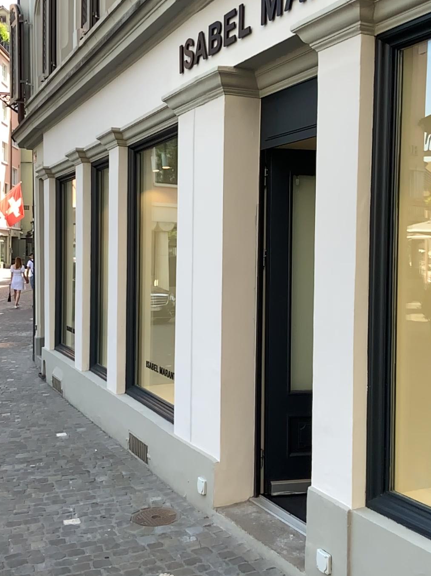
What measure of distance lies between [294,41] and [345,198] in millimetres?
966

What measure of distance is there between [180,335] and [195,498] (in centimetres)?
106

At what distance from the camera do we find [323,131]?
10.0 ft

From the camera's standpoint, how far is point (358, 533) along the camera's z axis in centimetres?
294

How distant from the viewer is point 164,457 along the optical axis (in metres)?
4.76

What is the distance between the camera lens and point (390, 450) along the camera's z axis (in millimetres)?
2999

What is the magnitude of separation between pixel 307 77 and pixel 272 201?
81 centimetres

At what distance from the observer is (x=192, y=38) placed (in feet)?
14.1

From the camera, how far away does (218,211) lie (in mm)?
4112

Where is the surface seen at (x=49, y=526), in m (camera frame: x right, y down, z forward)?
(-0.96, 1.39, 4.00)

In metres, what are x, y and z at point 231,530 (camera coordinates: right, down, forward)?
(0.09, 1.36, 3.86)

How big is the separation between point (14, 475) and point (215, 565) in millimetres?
1994

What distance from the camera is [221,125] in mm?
4077

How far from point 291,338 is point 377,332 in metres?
1.25

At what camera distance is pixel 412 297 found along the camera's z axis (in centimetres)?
305

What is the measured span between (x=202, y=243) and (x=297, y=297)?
0.70m

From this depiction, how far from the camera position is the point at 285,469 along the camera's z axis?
424 cm

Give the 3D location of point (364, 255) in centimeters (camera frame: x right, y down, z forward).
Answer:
(65, -14, 294)
